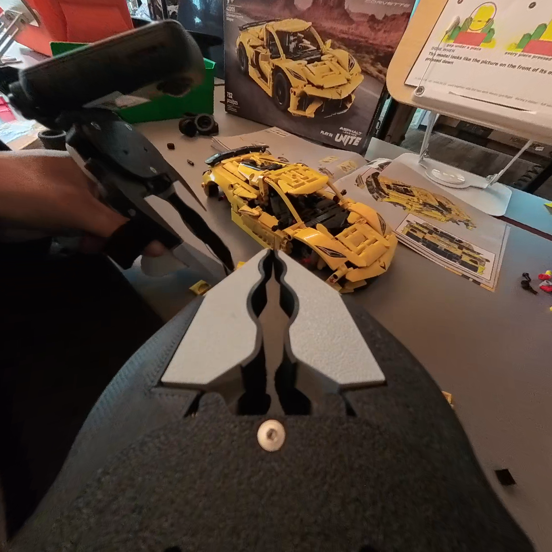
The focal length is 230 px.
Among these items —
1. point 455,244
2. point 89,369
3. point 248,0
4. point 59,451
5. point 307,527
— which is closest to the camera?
point 307,527

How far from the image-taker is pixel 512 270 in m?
0.31

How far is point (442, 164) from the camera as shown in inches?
20.26

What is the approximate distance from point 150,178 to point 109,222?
0.05 metres

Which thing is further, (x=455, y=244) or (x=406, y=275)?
(x=455, y=244)

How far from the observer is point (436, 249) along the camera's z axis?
31.8 centimetres

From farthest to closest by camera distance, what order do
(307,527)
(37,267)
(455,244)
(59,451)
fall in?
1. (455,244)
2. (37,267)
3. (59,451)
4. (307,527)

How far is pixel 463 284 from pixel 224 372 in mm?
322

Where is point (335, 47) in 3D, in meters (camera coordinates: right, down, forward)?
(0.111, -0.429, 0.435)

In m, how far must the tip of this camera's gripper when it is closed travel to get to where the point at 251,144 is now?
0.43

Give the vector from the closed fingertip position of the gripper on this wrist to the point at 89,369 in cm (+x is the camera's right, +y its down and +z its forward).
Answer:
(-12.7, 7.9, 0.6)

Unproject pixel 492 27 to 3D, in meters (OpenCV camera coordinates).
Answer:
(0.294, -0.337, 0.315)

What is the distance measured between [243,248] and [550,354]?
1.087 ft

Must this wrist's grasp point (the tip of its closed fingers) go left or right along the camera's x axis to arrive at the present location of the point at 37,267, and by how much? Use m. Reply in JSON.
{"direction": "left", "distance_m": 0.214}

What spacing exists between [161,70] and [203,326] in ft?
0.52

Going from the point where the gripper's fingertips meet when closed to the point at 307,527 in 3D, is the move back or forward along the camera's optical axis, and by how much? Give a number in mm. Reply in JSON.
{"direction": "back", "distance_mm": 114}

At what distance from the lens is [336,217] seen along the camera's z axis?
273 millimetres

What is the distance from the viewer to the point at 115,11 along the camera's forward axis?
2.570 feet

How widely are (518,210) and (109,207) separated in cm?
62.1

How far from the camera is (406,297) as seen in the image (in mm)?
256

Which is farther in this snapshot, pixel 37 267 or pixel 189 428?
pixel 37 267

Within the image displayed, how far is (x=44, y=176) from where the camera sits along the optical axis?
15.3 cm

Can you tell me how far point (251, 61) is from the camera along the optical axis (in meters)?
0.52

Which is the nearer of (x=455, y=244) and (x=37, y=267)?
(x=37, y=267)

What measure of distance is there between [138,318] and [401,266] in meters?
0.29

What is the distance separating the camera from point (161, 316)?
0.693 ft

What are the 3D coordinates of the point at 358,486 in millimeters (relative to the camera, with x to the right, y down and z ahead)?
(15, 39, 43)
